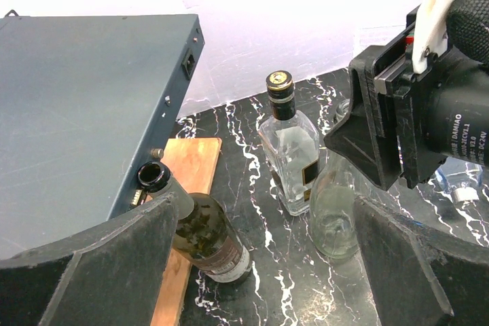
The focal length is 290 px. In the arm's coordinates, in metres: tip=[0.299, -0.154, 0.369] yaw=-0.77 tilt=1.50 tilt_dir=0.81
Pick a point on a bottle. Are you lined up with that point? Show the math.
Bottle: at (287, 132)
Where the gripper would land if lowered straight down: (301, 314)
Error right in the image: about 0.005 m (measured parallel to the ground, though from here the point appears left of the landing spot)
Error up in the image: about 0.170 m
Image right, in the arm's axes = (cos(yaw), sin(yaw)) = (cos(-0.77), sin(-0.77)) = (0.718, -0.696)
Image up, in the arm's axes = (-sin(yaw), cos(yaw)) = (0.696, 0.718)
Move = error right * image right + error up * image up = 0.005 * (0.718, -0.696) + 0.170 * (0.696, 0.718) = (0.122, 0.119) m
New position = tip + move = (0.299, -0.154) + (0.122, 0.119) = (0.421, -0.035) m
Distance to move = sqrt(0.122^2 + 0.119^2) = 0.170 m
Lined up (within 0.02 m)? 0.170 >= 0.02, so no
